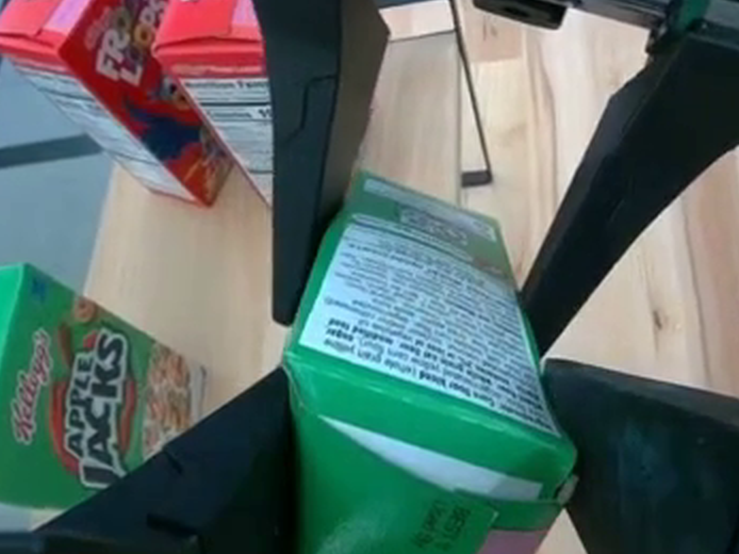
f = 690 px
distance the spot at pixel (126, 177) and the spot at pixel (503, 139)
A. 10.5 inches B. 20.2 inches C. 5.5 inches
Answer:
A
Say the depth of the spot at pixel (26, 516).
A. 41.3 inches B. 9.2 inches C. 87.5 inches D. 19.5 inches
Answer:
B
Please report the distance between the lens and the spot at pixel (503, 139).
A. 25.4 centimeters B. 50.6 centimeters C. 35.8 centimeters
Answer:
B
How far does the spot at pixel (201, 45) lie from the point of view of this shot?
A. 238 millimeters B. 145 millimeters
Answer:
A
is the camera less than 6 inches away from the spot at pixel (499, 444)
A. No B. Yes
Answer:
B
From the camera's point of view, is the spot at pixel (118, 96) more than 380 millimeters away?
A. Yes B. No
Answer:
B
